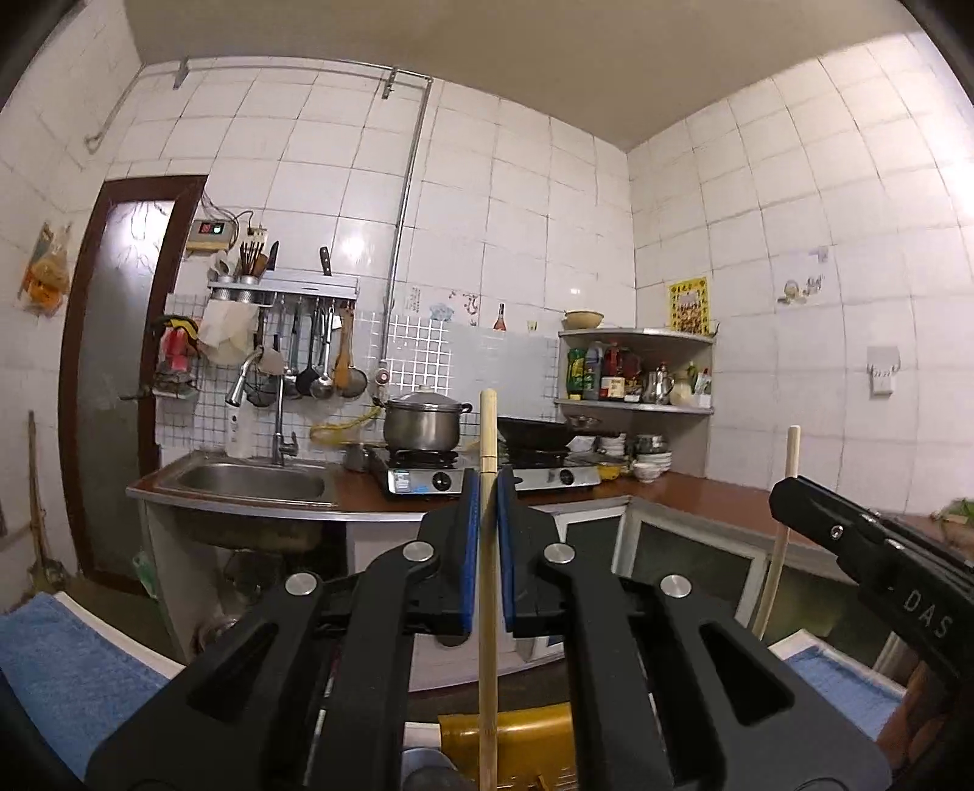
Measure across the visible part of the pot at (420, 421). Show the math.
True span ≈ 17.8 cm
Opposite edges: (423, 450), (424, 391)
Span in the image = sqrt((424 - 423)^2 + (450 - 391)^2) = 59 px
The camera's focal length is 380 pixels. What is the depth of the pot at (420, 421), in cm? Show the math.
Depth = focal length * true span / span in the image = 380 * 17.8 / 59 = 114.6 cm
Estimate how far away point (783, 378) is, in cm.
114.4
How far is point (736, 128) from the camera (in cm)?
122.3
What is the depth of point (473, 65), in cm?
136.8
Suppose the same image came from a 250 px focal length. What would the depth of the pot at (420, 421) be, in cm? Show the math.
Depth = focal length * true span / span in the image = 250 * 17.8 / 59 = 75.4 cm
